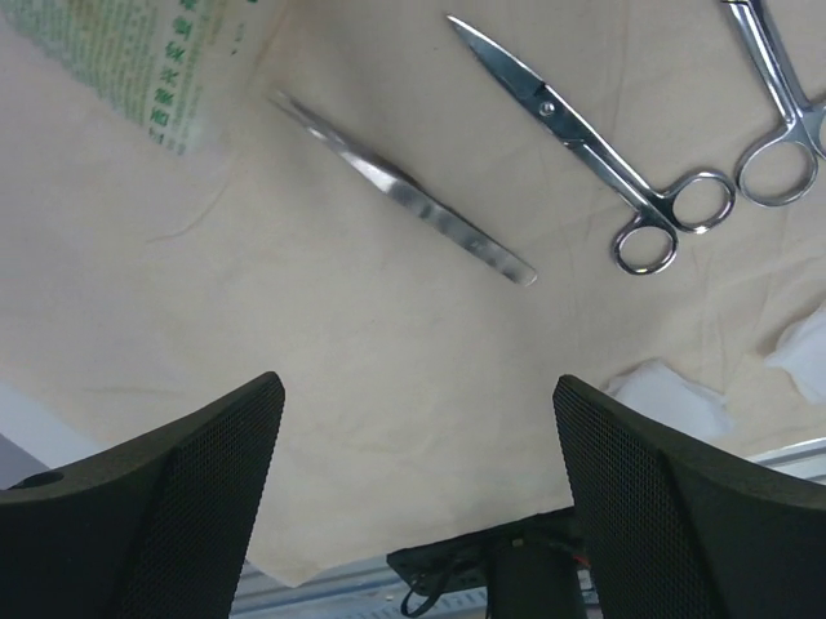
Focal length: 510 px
In the horizontal range covered by the scissors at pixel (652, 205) and the thin metal instrument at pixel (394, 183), is the scissors at the right or left end?
A: left
B: right
B

If the scissors got shoved toward the thin metal instrument, would it move to the right from the camera's view?
A: yes
B: no
B

